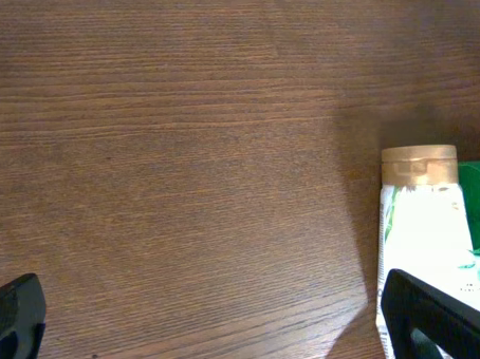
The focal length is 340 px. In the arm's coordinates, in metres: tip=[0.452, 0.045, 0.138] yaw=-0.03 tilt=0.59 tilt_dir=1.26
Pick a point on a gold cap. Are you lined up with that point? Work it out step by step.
Gold cap: pixel (418, 166)
Going straight down, the gripper lands at: (174, 239)
Offset right in the picture ≈ 0.163 m
Offset up in the picture ≈ 0.053 m
Picture right, in the arm's axes = (cos(yaw), sin(yaw)) = (cos(-0.03), sin(-0.03)) = (1.000, -0.030)
Picture up, in the arm's axes = (-sin(yaw), cos(yaw)) = (0.030, 1.000)
Move = offset right × picture right + offset up × picture up = 0.163 × (1.000, -0.030) + 0.053 × (0.030, 1.000) = (0.165, 0.048) m
New position = tip + move = (0.452, 0.045) + (0.165, 0.048) = (0.617, 0.093) m
Length of the move = √(0.165² + 0.048²) = 0.172 m
Lined up (within 0.02 m)? 0.172 ≥ 0.02, so no
